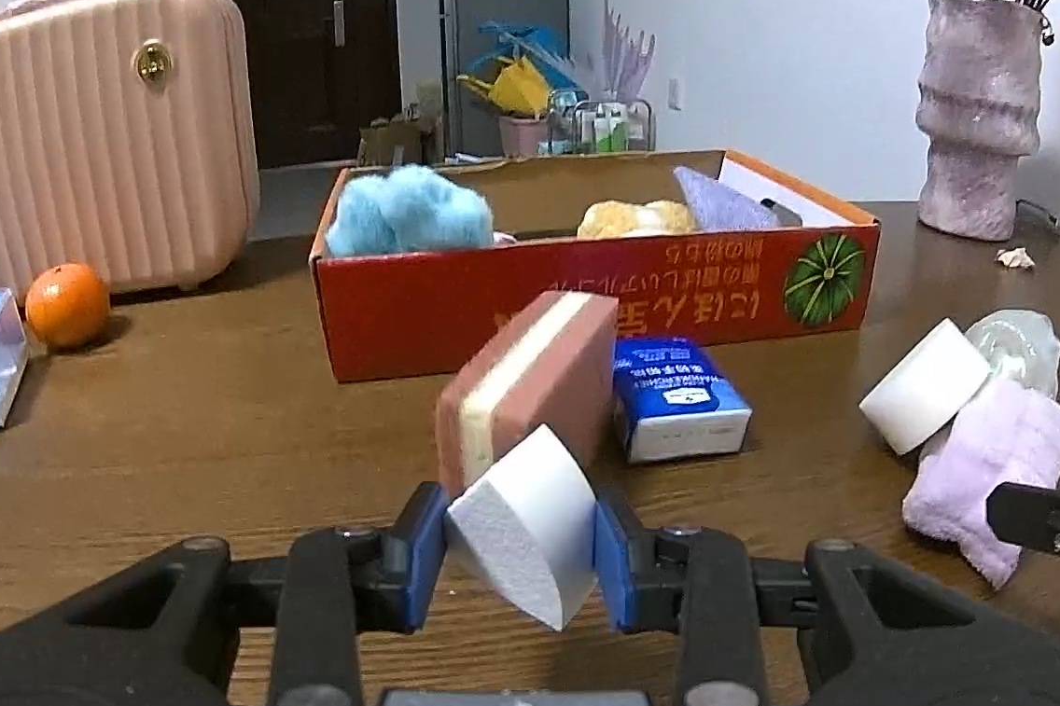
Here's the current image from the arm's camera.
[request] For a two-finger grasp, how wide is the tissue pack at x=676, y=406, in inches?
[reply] about 2.2 inches
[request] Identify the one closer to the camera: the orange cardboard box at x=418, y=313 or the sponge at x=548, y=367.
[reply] the sponge
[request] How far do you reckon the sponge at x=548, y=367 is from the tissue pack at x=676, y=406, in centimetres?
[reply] about 8.1 centimetres
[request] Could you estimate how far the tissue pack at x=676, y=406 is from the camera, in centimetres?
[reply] about 28.6 centimetres
